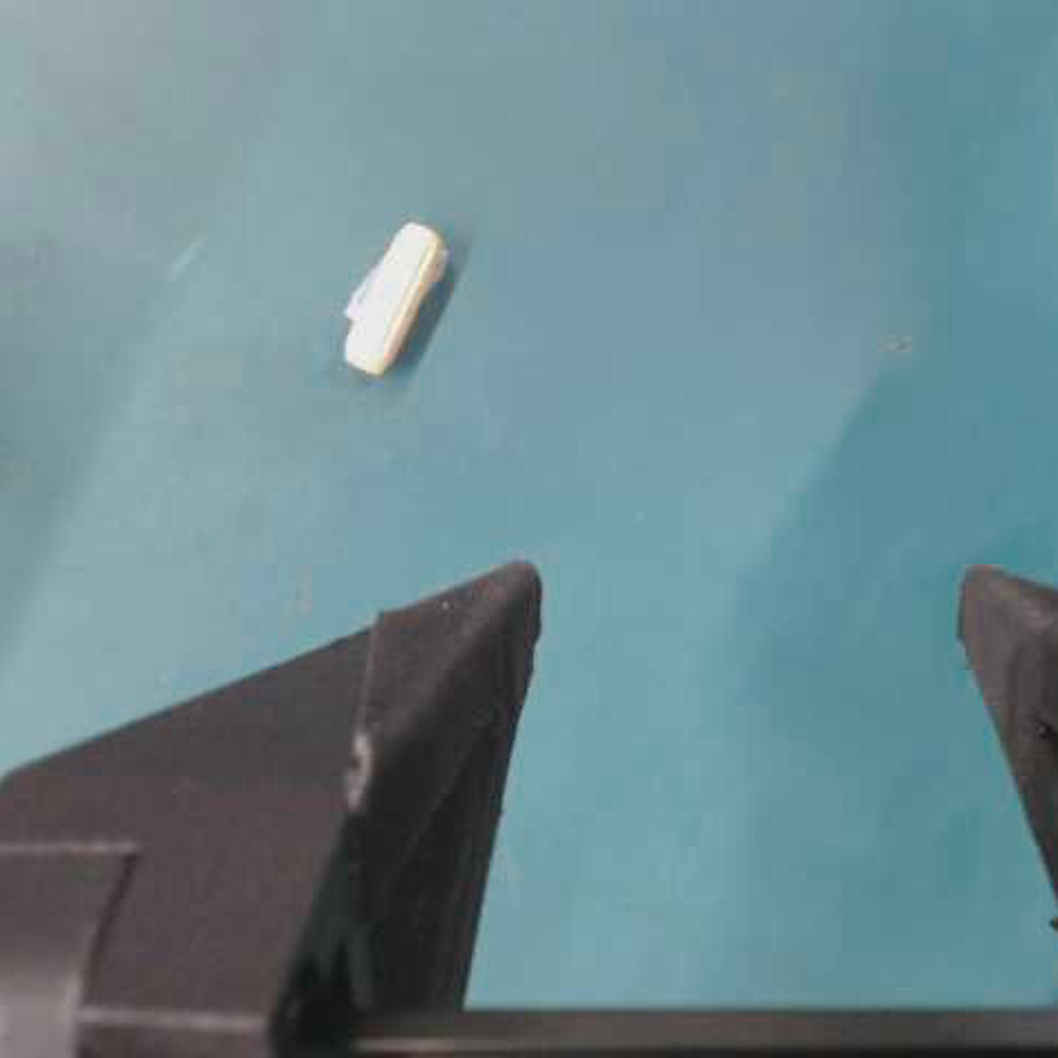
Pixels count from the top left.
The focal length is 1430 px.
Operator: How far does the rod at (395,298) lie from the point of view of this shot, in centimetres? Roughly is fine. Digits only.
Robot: 21
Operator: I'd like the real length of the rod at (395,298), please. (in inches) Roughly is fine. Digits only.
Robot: 1
